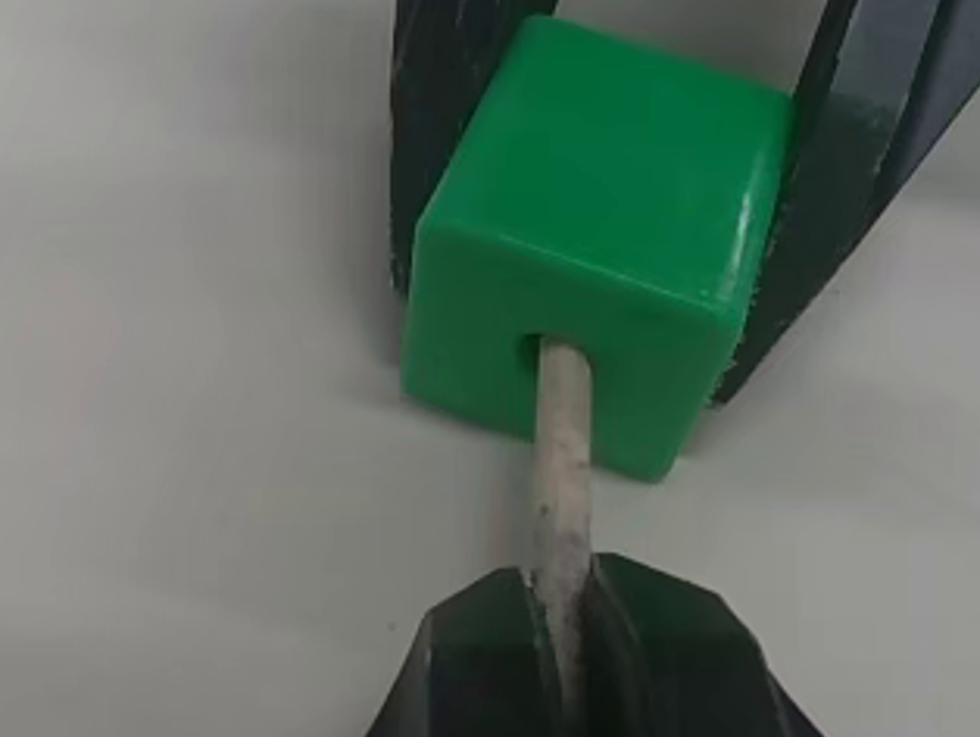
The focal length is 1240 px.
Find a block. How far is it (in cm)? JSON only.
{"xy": [597, 213], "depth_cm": 11.3}
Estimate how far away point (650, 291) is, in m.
0.110
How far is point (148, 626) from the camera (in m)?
0.115
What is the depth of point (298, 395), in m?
0.131
